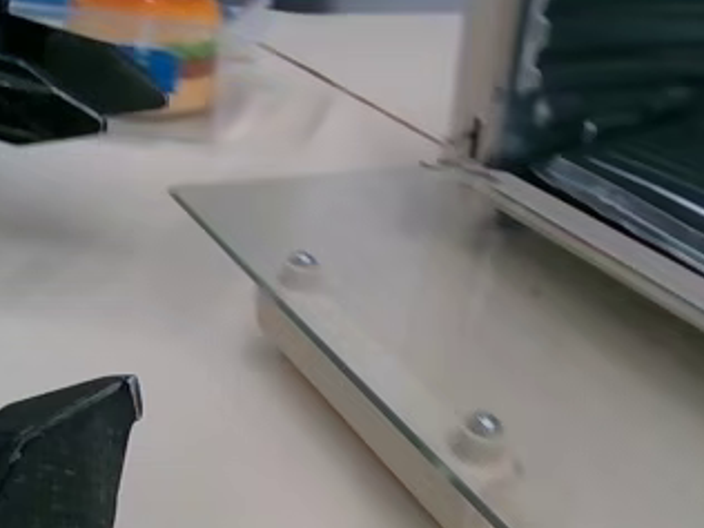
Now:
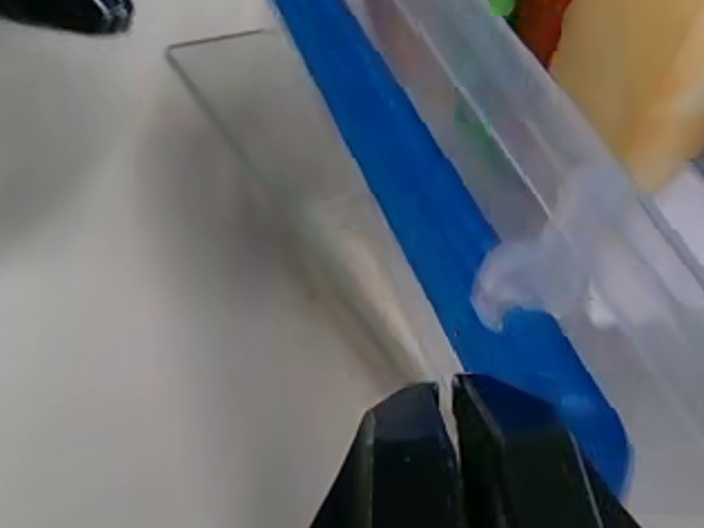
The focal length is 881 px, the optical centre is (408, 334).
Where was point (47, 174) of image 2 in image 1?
[98, 299]
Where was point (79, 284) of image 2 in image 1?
[120, 357]
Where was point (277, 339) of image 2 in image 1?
[253, 386]
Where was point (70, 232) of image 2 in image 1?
[113, 330]
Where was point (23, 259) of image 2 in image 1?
[82, 344]
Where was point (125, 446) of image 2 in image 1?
[151, 439]
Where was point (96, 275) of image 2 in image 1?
[132, 352]
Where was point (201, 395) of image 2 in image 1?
[202, 414]
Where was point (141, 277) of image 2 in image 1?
[162, 353]
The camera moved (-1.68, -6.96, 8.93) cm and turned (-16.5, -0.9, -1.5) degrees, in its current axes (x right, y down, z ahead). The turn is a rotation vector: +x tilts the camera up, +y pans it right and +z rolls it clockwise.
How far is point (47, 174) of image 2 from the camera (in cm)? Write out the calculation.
Match in image 1: (98, 299)
Lens distortion: small
With the camera's turn undone = (98, 299) rotated by (16.5, 0.9, 1.5) degrees = (101, 27)
Parallax in y = 27 - 174 = -147 px
Pixels from centre = 27 - 334 = -307 px
Depth = (focal length * move down - pixels from centre * move ahead) / parallax = (881 * (-6.96) - (-307) * 8.93) / (-147) = (-6131.76 - (-2741.51)) / (-147) = -3390.25 / (-147) = 23.1 cm
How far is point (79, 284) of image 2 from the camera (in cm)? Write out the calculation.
Match in image 1: (120, 357)
Lens distortion: small
With the camera's turn undone = (120, 357) rotated by (16.5, 0.9, 1.5) degrees = (128, 91)
Parallax in y = 91 - 284 = -193 px
Pixels from centre = 91 - 334 = -243 px
Depth = (focal length * move down - pixels from centre * move ahead) / parallax = (881 * (-6.96) - (-243) * 8.93) / (-193) = (-6131.76 - (-2169.99)) / (-193) = -3961.77 / (-193) = 20.5 cm
